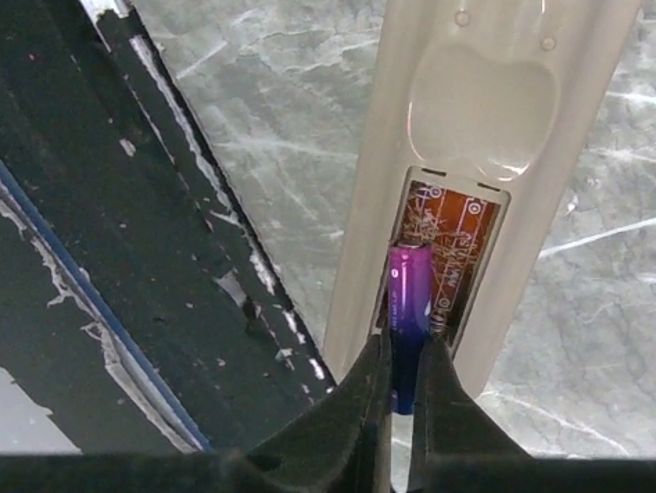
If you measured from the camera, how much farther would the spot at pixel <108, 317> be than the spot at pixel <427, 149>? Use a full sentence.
Relative to the spot at pixel <427, 149>, the spot at pixel <108, 317> is further back by 2.9 in.
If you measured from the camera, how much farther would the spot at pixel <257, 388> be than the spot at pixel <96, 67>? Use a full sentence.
Relative to the spot at pixel <96, 67>, the spot at pixel <257, 388> is further back by 2.0 in.
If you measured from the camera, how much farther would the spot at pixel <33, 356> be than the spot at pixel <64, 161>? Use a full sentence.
Relative to the spot at pixel <64, 161>, the spot at pixel <33, 356> is further back by 1.7 in.
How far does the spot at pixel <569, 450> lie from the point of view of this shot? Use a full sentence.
The spot at pixel <569, 450> has a depth from the camera of 7.7 in.
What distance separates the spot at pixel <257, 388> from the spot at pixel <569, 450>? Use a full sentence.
The 3D distance between the spot at pixel <257, 388> and the spot at pixel <569, 450> comes to 4.4 in.
